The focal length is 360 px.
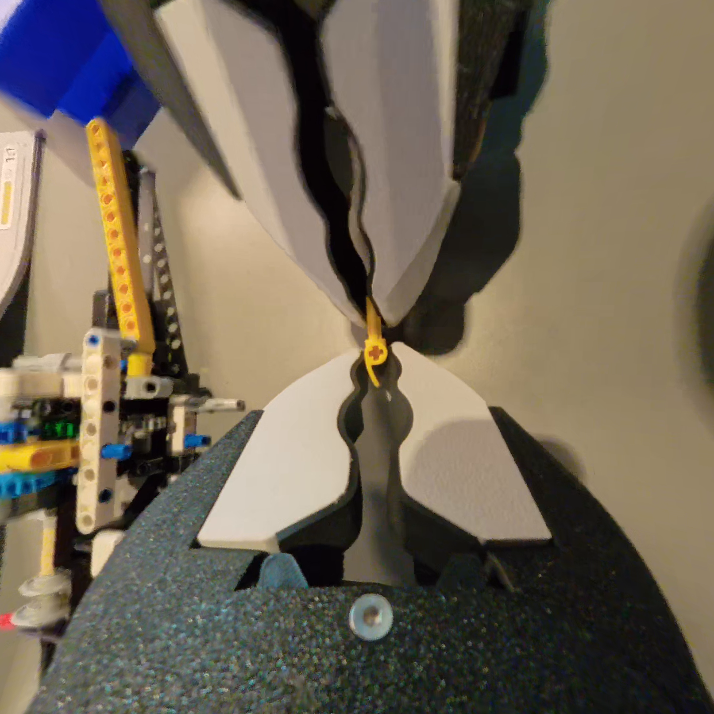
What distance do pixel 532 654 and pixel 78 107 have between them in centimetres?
26.2

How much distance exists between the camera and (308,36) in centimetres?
9.0

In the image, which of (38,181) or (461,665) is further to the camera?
(38,181)

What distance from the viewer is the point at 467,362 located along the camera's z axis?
0.141m

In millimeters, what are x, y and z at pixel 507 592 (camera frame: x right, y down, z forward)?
(24, 38, 54)

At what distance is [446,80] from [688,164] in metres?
0.119

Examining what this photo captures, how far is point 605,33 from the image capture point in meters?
0.142

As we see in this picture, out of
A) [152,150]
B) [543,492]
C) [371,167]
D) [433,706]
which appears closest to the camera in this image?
[433,706]

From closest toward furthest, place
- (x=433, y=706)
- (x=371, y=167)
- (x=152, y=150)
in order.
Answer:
(x=433, y=706), (x=371, y=167), (x=152, y=150)

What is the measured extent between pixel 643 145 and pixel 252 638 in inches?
7.51

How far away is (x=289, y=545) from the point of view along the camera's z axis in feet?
0.208

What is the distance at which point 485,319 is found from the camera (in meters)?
0.141

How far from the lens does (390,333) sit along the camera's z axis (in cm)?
14.9

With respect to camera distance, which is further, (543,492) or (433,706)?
(543,492)

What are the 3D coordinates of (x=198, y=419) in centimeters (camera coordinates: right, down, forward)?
(-7.2, 3.0, 16.6)

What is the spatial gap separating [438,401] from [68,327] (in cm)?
19.3

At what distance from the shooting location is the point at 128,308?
6.11 inches

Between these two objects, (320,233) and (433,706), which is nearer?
(433,706)

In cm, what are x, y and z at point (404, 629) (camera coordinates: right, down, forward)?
(0.7, 3.7, 4.6)

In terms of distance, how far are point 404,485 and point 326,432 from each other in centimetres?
2.4

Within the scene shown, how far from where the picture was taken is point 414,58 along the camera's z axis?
0.245ft

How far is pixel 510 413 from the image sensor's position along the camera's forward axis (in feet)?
0.442

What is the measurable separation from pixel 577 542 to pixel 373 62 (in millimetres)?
101
